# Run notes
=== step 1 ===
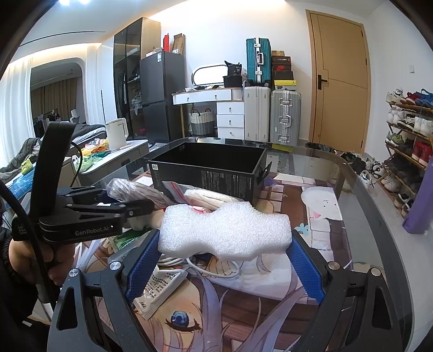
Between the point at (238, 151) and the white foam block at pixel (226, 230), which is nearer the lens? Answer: The white foam block at pixel (226, 230).
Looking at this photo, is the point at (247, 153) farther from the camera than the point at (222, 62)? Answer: No.
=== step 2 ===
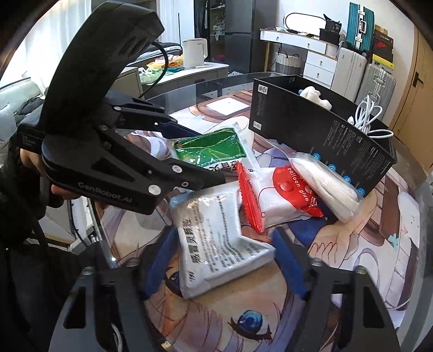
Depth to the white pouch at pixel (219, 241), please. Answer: About 0.107 metres.
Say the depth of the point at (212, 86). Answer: About 0.355 metres.
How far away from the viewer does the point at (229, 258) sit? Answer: About 0.101 metres.
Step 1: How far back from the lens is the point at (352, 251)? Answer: About 0.164 metres.
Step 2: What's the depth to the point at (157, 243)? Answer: About 0.090 metres.
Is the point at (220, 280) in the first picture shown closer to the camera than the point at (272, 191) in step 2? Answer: No.
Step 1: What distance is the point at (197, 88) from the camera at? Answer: About 1.891 metres.
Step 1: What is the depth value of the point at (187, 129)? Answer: About 2.385 metres.
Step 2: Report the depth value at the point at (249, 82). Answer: About 0.389 metres.
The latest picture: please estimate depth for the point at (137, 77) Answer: About 0.533 metres.
